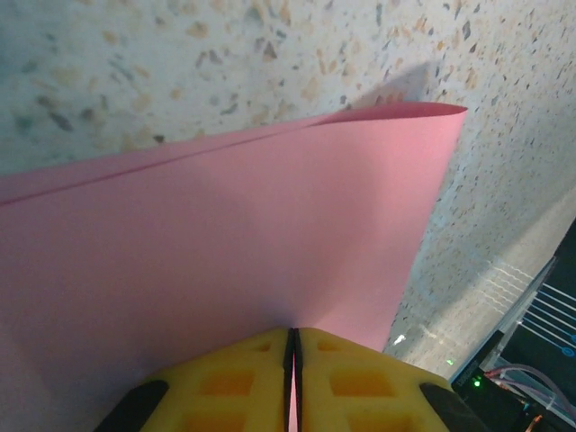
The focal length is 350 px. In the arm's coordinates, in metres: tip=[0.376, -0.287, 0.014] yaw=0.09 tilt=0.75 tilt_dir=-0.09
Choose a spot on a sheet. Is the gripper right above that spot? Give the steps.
Sheet: at (225, 243)
Spot straight below the gripper: (287, 339)
Error right in the picture ≈ -0.015 m
Error up in the picture ≈ 0.043 m
Picture right, in the arm's axes = (cos(yaw), sin(yaw)) = (cos(0.09), sin(0.09)) = (0.996, 0.090)
Picture up, in the arm's axes = (-sin(yaw), cos(yaw)) = (-0.090, 0.996)
Move = error right × picture right + error up × picture up = -0.015 × (0.996, 0.090) + 0.043 × (-0.090, 0.996) = (-0.019, 0.041) m
Target = tip + move = (0.376, -0.287) + (-0.019, 0.041) = (0.357, -0.246) m
Length of the move = √((-0.019)² + 0.041²) = 0.045 m
Lined up (within 0.02 m)? 0.045 ≥ 0.02, so no
